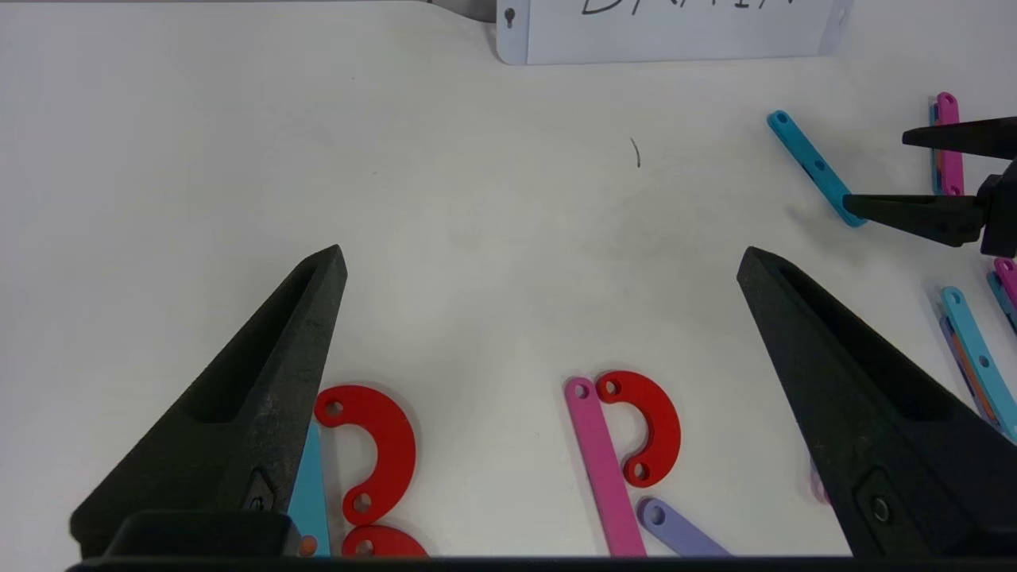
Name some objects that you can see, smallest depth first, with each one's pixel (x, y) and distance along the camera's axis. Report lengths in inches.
- blue plastic strip: [307, 507], 9.7 in
- red curved plastic piece: [385, 541], 10.0 in
- red curved plastic piece: [368, 408], 10.8 in
- pink plastic strip: [617, 517], 11.1 in
- purple plastic strip: [663, 522], 11.3 in
- red curved plastic piece: [646, 468], 11.8 in
- blue plastic strip: [1002, 403], 14.5 in
- pink plastic strip: [1006, 269], 16.3 in
- blue plastic strip: [781, 123], 16.9 in
- pink plastic strip: [951, 166], 17.8 in

